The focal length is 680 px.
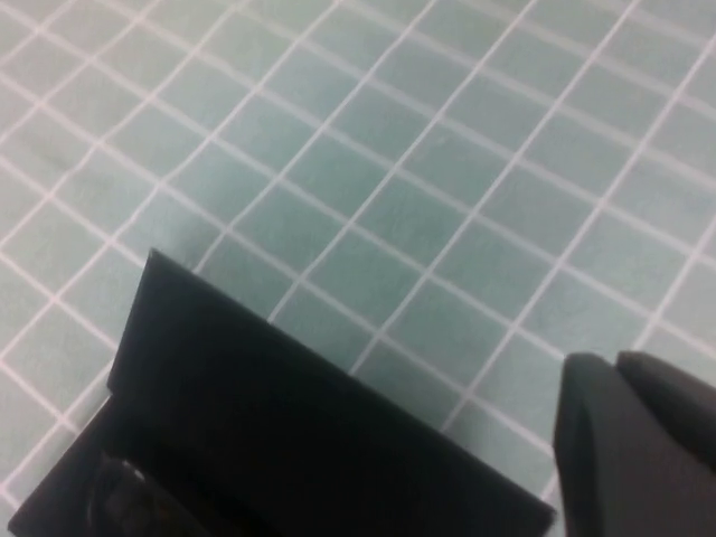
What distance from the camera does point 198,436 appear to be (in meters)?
0.27

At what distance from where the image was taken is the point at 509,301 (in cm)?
32.1

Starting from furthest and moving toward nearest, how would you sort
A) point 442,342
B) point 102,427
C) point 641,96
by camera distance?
point 641,96, point 442,342, point 102,427

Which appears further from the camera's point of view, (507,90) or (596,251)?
(507,90)

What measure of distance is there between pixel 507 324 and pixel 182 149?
0.651ft

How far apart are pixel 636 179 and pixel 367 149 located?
0.450 ft

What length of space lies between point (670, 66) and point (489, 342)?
0.19m

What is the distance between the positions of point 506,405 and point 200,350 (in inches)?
5.33

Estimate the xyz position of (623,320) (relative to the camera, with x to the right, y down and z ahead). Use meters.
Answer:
(0.123, 0.017, 0.313)

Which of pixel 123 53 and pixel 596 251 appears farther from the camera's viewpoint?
pixel 123 53

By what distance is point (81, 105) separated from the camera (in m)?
0.39

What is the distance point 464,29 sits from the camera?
15.45 inches

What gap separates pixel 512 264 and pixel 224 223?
5.81 inches

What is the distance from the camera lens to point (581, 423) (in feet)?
0.34

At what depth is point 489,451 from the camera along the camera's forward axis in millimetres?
294

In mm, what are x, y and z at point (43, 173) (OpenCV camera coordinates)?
(-171, -60, 376)

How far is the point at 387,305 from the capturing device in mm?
325

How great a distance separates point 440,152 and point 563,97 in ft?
0.24

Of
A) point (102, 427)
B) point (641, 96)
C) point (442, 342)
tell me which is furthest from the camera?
point (641, 96)

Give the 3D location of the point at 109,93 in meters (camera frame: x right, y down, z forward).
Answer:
(-0.142, -0.110, 0.396)

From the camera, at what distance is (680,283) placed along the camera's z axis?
31.9cm

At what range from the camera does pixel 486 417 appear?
0.983 ft

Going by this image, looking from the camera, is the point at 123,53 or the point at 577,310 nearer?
the point at 577,310
